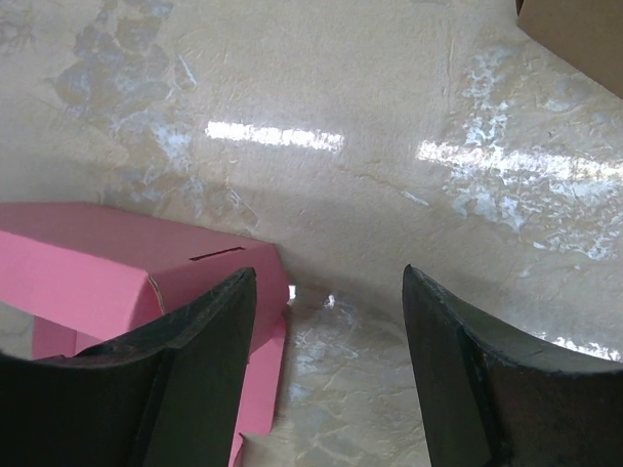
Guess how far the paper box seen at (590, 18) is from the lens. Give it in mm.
124 millimetres.
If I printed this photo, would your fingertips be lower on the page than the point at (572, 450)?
No.
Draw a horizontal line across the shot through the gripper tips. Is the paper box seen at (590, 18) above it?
Yes.
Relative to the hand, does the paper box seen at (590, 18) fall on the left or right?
Right.
